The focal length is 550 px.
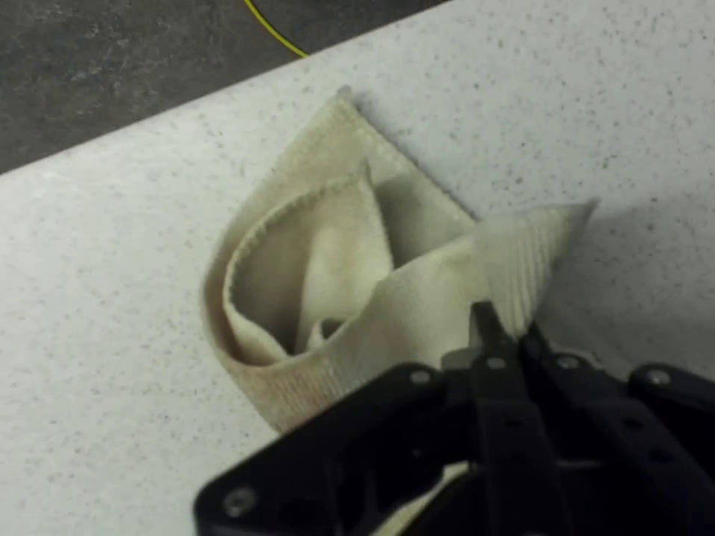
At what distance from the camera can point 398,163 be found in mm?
205

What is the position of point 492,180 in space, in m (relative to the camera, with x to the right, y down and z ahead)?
(0.051, -0.033, 0.202)

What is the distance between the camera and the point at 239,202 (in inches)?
8.71

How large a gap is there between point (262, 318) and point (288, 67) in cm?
9.5

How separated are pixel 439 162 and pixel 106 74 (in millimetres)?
1164

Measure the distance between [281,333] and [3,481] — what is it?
0.165 m

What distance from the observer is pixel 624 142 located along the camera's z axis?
19.1 centimetres

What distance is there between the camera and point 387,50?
0.656ft

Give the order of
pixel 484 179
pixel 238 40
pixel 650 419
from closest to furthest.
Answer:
1. pixel 650 419
2. pixel 484 179
3. pixel 238 40

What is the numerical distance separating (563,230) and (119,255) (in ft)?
0.580

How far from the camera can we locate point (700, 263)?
0.195m

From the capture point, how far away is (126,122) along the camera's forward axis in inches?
46.36

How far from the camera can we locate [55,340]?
0.815 ft

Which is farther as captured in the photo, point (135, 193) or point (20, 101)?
point (20, 101)

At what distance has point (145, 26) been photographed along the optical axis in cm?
113.3

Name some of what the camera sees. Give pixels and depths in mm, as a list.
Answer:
- speckled countertop (65, 298): 244 mm
- beige cloth (432, 293): 185 mm
- black linkage (513, 417): 98 mm

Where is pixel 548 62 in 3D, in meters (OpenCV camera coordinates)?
(0.068, -0.073, 0.191)

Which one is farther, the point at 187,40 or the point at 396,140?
the point at 187,40
